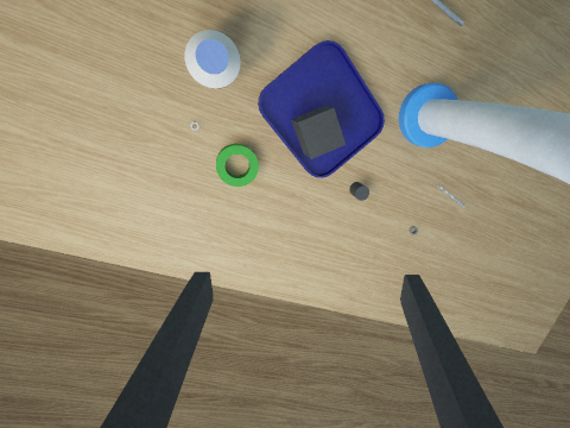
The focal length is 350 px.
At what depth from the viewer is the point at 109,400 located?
5.375 ft

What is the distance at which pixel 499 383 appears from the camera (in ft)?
6.86

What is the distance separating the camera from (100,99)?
43.5 centimetres

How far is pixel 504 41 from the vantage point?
1.599ft

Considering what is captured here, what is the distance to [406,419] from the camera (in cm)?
203.6

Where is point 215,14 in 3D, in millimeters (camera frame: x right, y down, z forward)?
(-80, -235, 424)

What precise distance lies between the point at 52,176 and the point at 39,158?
0.078 ft

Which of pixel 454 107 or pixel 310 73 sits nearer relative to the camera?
pixel 454 107

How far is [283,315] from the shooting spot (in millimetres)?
1652

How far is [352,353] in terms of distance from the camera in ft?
5.91

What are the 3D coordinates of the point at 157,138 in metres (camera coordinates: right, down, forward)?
(-0.158, -0.095, 0.458)

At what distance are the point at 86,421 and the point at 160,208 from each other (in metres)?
1.65

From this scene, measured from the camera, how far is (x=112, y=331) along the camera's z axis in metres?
1.53

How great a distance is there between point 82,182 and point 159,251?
5.02 inches

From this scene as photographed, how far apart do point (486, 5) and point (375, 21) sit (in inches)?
6.62

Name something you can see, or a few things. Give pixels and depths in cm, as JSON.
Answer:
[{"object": "cap", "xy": [359, 190], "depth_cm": 49.7}, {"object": "tray", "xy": [318, 89], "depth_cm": 46.6}, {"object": "bottle", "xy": [211, 58], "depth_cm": 33.7}, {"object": "block", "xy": [318, 131], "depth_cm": 43.5}]

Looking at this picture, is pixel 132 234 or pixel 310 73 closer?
pixel 310 73

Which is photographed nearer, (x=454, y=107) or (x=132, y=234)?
(x=454, y=107)
